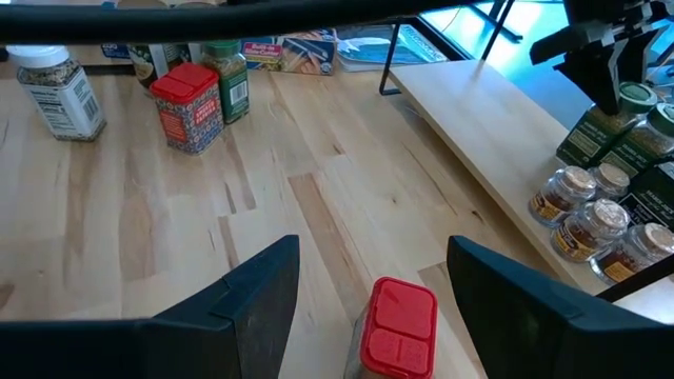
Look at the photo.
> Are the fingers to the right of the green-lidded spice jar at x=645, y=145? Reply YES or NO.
NO
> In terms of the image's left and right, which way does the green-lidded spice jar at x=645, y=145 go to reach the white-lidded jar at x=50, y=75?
Left
